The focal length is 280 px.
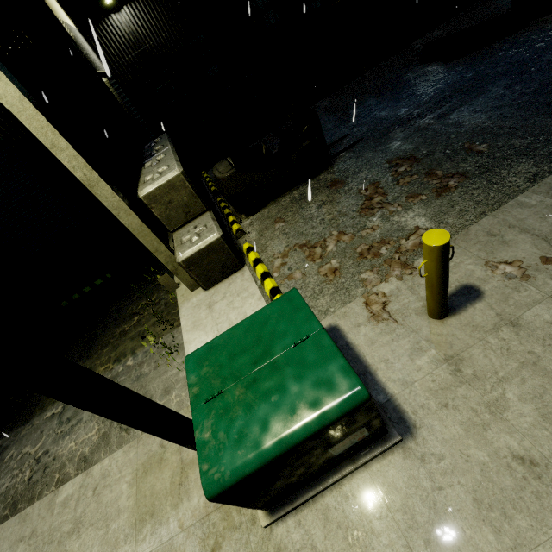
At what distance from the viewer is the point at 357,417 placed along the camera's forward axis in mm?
2041

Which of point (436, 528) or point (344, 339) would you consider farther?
point (344, 339)

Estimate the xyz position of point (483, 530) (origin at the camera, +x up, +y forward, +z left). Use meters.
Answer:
(-1.86, 2.02, -1.51)

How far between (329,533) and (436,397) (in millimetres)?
1532

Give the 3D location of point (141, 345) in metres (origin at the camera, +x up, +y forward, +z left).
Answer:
(-1.52, 6.04, 2.96)

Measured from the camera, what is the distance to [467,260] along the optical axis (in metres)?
3.46

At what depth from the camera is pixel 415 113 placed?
668 cm

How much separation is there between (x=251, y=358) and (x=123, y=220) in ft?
11.4

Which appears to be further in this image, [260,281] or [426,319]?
[260,281]

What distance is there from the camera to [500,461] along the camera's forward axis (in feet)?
7.25

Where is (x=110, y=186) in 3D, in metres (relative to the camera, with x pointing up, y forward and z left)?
(1.37, 4.24, 2.54)

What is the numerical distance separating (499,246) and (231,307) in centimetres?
402

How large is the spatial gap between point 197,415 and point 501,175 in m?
5.39

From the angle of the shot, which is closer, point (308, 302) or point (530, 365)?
point (530, 365)

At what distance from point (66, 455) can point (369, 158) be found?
8.22 metres

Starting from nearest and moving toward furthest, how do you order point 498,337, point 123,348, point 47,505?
point 498,337 < point 47,505 < point 123,348

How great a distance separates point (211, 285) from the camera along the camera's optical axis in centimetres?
554

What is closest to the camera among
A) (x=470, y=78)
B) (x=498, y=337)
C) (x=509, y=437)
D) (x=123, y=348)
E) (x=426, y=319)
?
(x=509, y=437)

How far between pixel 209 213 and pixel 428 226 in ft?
13.1

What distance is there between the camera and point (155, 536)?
9.41ft

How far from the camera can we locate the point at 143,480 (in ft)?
10.9

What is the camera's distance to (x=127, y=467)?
3.52m

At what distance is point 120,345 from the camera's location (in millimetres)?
6395
